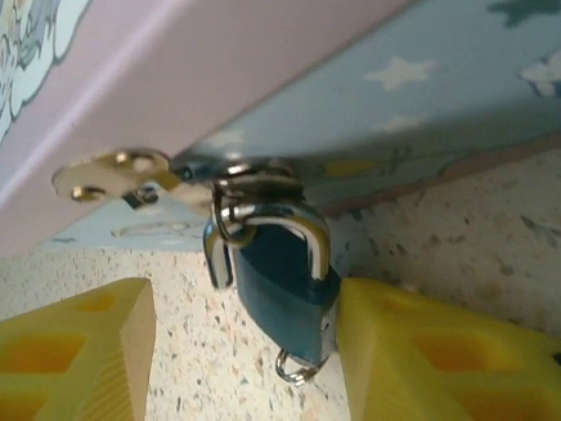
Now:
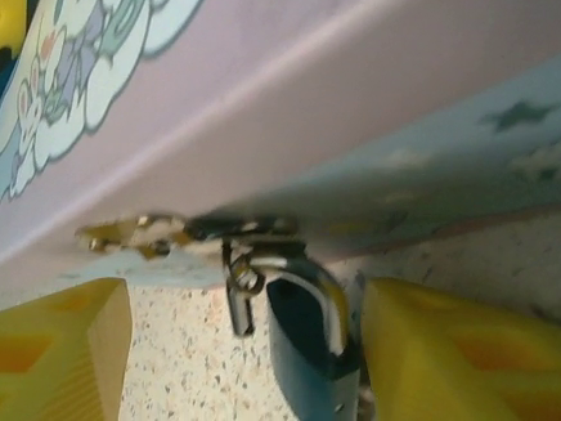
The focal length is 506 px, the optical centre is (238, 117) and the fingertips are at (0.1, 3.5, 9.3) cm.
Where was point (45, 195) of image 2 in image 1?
[20, 139]
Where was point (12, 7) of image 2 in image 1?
out of view
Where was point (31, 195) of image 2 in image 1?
[8, 144]
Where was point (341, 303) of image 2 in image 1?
[323, 238]
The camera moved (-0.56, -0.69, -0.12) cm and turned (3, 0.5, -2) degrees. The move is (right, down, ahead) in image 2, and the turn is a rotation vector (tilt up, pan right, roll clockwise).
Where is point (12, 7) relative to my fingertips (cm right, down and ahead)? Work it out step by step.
In image 1: out of view, so can't triangulate
Depth by eye ≈ 11.3 cm
Right of the camera = (x − centre x) × depth / focal length = (12 − 238) × 11.3 / 506 = -5.0 cm
Down from the camera = (y − centre y) × depth / focal length = (7 − 117) × 11.3 / 506 = -2.5 cm
From the fingertips = (right, down, depth) − fingertips = (-5.0, -2.5, 11.3) − (0.1, 3.5, 9.3) = (-5.1, -6.0, 2.0) cm
Between the fingers? no
